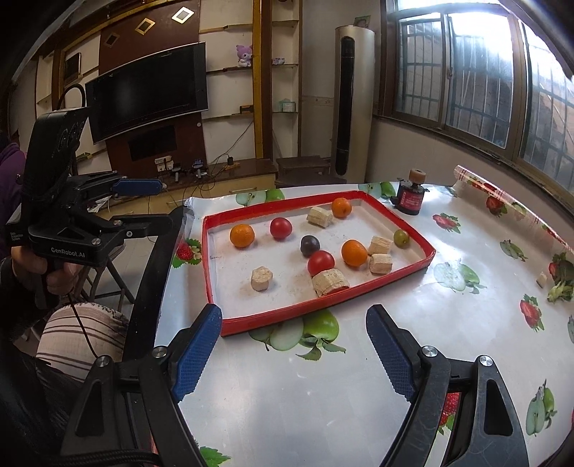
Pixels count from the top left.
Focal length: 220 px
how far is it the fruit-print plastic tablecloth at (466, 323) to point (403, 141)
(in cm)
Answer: 182.7 centimetres
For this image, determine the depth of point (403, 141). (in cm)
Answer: 155.3 centimetres
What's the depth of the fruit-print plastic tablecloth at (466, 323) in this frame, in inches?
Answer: 7.8 inches
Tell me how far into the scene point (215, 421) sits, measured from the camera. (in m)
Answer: 0.133 metres
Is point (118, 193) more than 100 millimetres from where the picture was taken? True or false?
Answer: true
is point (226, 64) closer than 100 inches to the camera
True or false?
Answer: true
